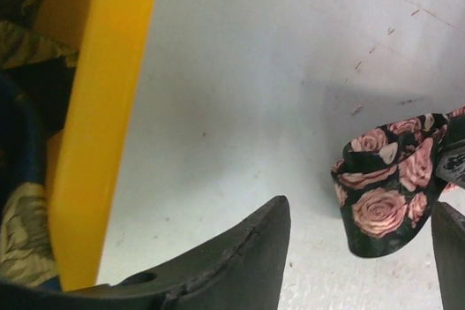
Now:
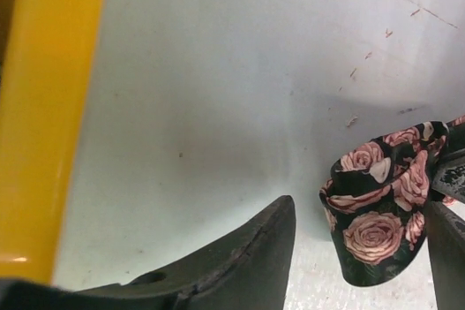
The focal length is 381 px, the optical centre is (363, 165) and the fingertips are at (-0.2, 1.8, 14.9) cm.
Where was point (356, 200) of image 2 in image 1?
[366, 176]
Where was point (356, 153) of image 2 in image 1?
[364, 137]
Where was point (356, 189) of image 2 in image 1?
[366, 167]
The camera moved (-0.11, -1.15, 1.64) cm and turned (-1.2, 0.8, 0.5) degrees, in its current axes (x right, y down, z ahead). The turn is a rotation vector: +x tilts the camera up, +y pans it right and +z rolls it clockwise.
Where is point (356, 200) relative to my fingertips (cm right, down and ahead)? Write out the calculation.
Same point in image 1: (366, 176)
Lens distortion: small
Without the rotation = (366, 176) rotated by (1.2, -0.8, -0.5) degrees = (361, 168)
Disparity in y = 168 - 200 = -32 px
Pixels from centre = 168 - 165 = 3 px
Depth = (focal length * move down - pixels from centre * move ahead) / disparity = (381 * (-1.15) - 3 * 1.64) / (-32) = (-438.15 - 4.92) / (-32) = -443.07 / (-32) = 13.8 cm
Right of the camera = (x - centre x) * depth / focal length = (356 - 363) * 13.8 / 381 = -0.3 cm
Down from the camera = (y - centre y) * depth / focal length = (200 - 165) * 13.8 / 381 = 1.3 cm
From the fingertips = (right, down, depth) - fingertips = (-0.3, 1.3, 13.8) - (-0.2, 1.8, 14.9) = (-0.1, -0.5, -1.1) cm
If I closed now, would that point be between the fingertips? maybe
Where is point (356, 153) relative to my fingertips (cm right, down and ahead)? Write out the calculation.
Same point in image 1: (364, 137)
Lens distortion: small
Without the rotation = (364, 137) rotated by (1.2, -0.8, -0.5) degrees = (358, 129)
Disparity in y = 129 - 153 = -24 px
Pixels from centre = 129 - 165 = -36 px
Depth = (focal length * move down - pixels from centre * move ahead) / disparity = (381 * (-1.15) - (-36) * 1.64) / (-24) = (-438.15 - (-59.04)) / (-24) = -379.11 / (-24) = 15.8 cm
Right of the camera = (x - centre x) * depth / focal length = (356 - 363) * 15.8 / 381 = -0.3 cm
Down from the camera = (y - centre y) * depth / focal length = (153 - 165) * 15.8 / 381 = -0.5 cm
From the fingertips = (right, down, depth) - fingertips = (-0.3, -0.5, 15.8) - (-0.2, 1.8, 14.9) = (-0.1, -2.3, 0.9) cm
If I closed now, would that point be between the fingertips? no
